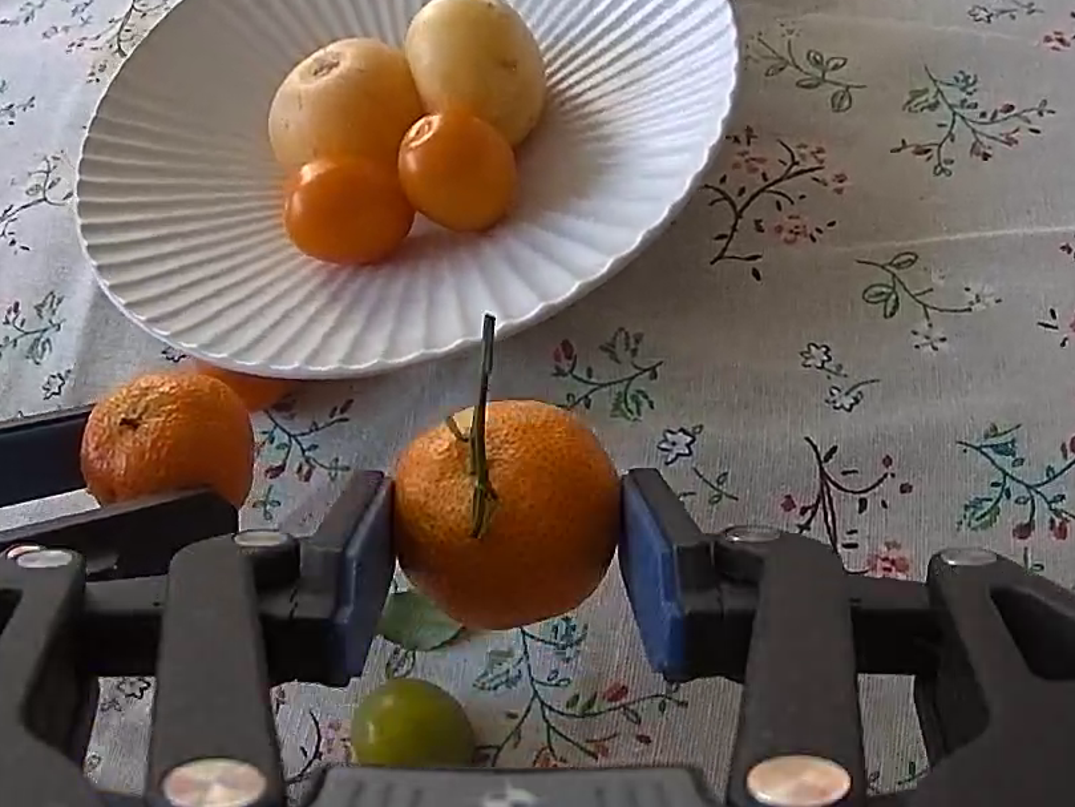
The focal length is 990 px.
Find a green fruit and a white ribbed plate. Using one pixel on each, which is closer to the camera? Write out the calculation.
Green fruit: at (405, 722), depth ≈ 19.9 cm
White ribbed plate: at (627, 13), depth ≈ 31.1 cm
Depths: 19.9 < 31.1
Closer to the camera: green fruit
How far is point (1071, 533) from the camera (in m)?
0.206
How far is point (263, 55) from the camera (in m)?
0.346
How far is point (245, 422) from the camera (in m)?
0.199
